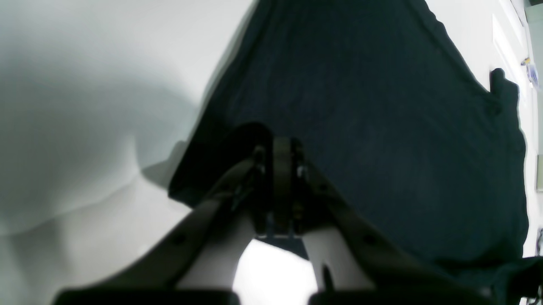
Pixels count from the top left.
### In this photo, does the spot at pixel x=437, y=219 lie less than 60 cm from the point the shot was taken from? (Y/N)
Y

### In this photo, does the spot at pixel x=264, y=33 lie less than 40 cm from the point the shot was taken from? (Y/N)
Y

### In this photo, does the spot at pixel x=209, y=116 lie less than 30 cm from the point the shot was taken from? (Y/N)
Y

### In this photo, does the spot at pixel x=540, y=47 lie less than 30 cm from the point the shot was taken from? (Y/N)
N

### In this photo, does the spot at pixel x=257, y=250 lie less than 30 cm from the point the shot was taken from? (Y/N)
Y

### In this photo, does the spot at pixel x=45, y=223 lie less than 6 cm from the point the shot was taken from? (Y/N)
N

